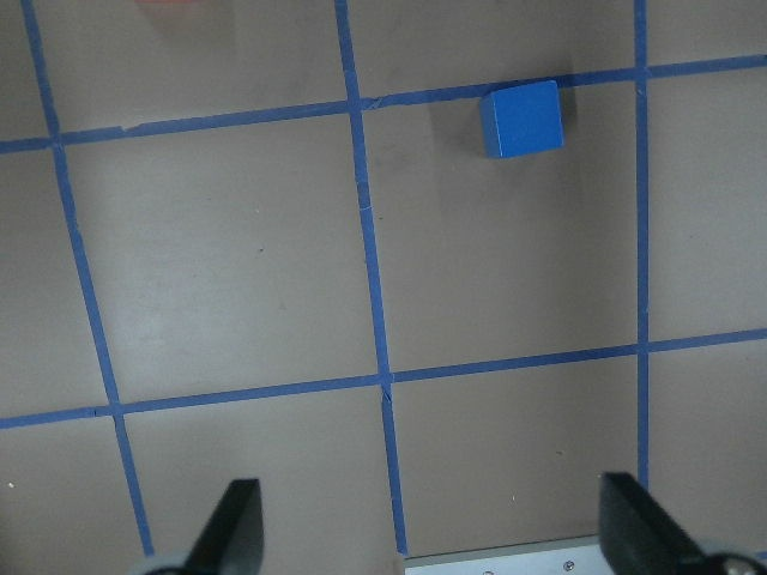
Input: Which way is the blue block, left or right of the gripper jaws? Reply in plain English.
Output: Right.
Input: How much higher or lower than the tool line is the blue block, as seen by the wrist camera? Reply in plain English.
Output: Offset is 155 millimetres up.
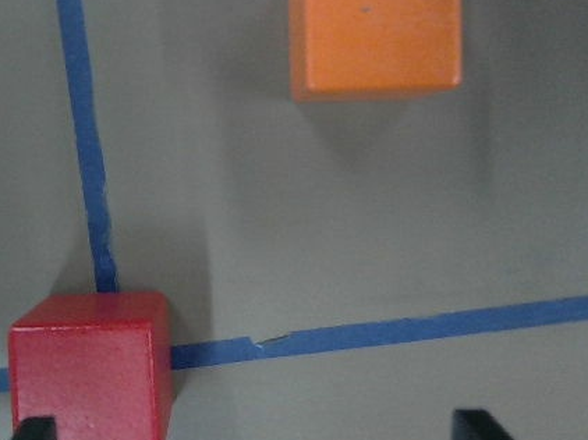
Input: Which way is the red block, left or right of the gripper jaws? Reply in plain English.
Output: Left.
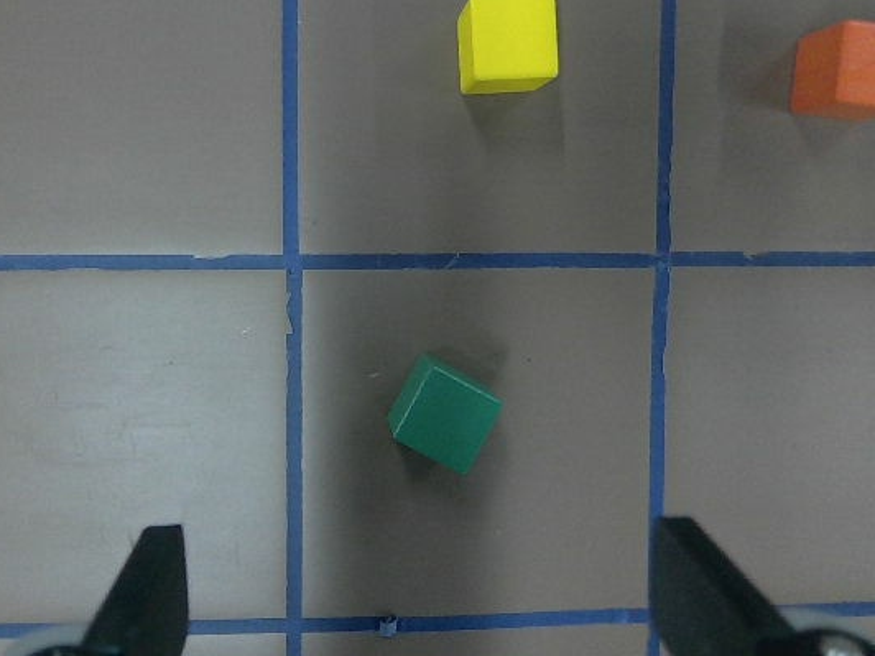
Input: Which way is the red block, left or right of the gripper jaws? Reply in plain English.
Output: Right.
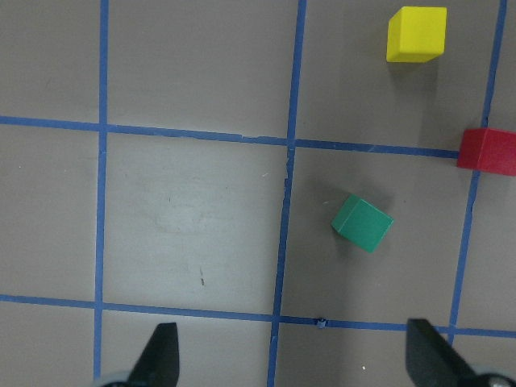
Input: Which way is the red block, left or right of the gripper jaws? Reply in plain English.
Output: Right.
